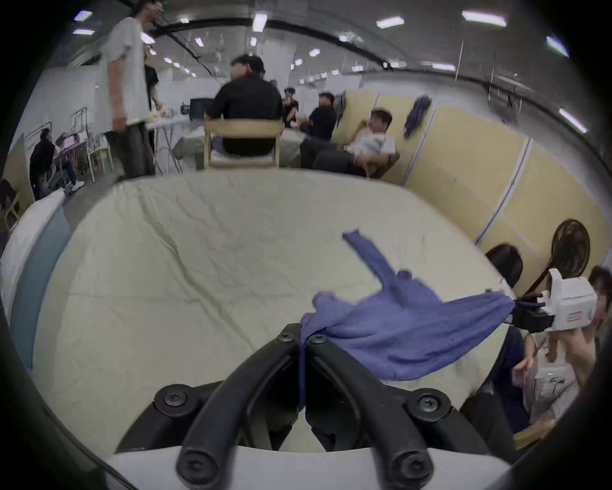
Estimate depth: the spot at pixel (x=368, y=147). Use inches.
approximately 55.7 inches
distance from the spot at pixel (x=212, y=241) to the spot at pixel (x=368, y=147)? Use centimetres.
approximately 154.2 centimetres
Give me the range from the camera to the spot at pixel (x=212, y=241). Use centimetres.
approximately 42.8 centimetres
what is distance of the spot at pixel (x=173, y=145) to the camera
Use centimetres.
approximately 126.7 centimetres
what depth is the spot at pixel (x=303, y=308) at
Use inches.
approximately 13.8 inches
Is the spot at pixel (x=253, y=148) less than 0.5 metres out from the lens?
no
